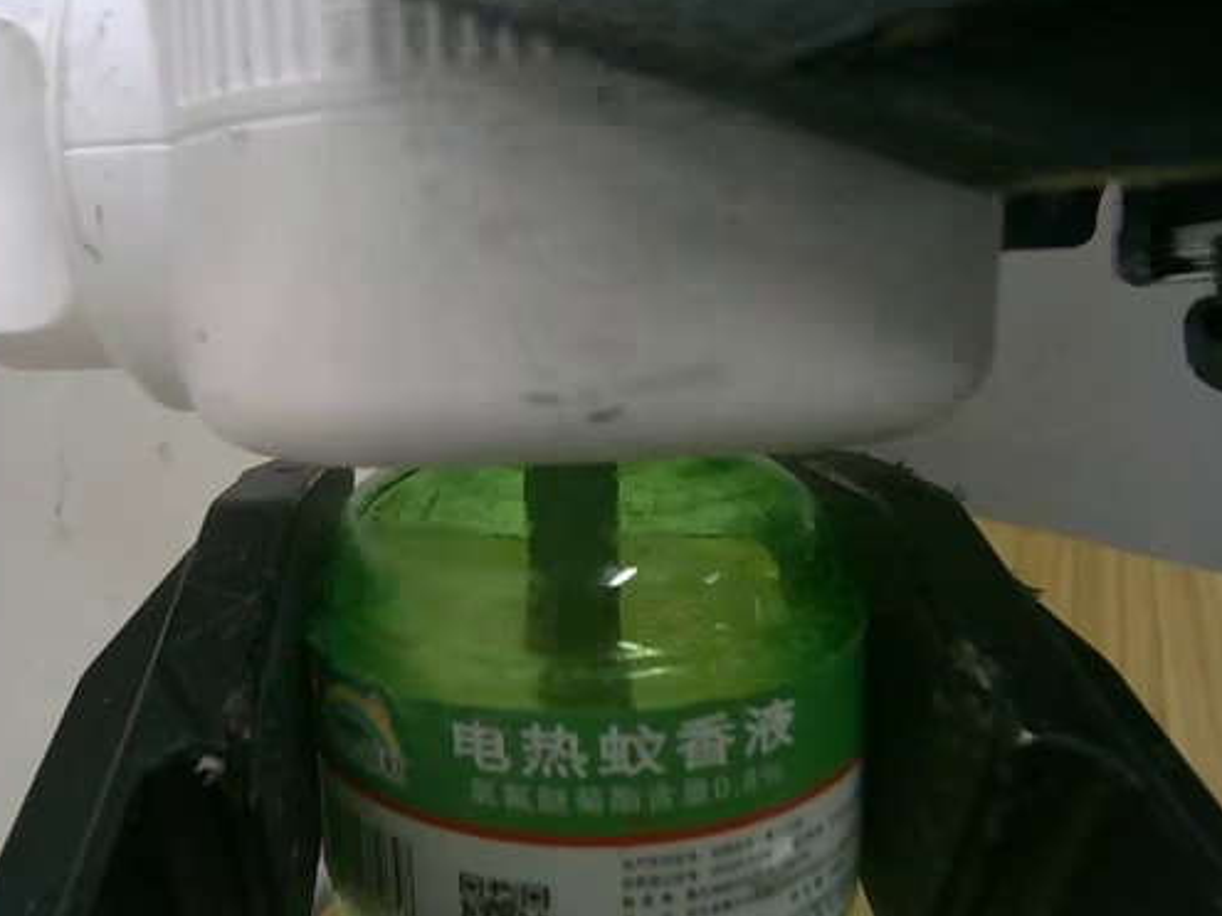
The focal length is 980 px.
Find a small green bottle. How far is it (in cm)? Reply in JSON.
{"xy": [591, 746], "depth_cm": 5.8}
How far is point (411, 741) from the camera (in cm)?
6.1
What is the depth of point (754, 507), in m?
0.069
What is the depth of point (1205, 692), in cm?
37.5
